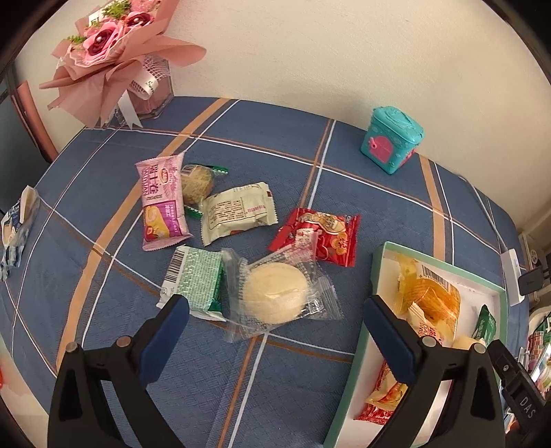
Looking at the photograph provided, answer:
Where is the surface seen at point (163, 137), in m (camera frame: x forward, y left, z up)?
(0.302, 0.193, 0.172)

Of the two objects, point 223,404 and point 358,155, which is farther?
point 358,155

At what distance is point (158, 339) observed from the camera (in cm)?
6.9

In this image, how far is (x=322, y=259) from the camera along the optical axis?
200mm

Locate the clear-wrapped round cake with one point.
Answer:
(276, 296)

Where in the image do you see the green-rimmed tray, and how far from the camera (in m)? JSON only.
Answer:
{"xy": [379, 272], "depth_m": 0.186}

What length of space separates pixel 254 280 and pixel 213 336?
0.233ft

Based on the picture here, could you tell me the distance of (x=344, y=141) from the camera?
0.318 m

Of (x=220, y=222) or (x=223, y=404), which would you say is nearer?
(x=223, y=404)

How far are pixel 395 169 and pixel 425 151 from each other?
5.55 inches

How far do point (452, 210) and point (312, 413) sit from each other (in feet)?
1.206

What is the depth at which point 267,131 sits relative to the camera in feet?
1.023

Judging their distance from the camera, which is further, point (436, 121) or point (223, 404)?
point (436, 121)

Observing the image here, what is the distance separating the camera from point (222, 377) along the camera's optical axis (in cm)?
16.0

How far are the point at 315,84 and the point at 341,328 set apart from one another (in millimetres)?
384

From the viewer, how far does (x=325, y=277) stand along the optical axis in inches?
7.32

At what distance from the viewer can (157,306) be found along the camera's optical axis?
0.171 m

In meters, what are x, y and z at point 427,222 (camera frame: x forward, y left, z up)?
(0.252, -0.224, 0.022)

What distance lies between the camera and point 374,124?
0.835 feet
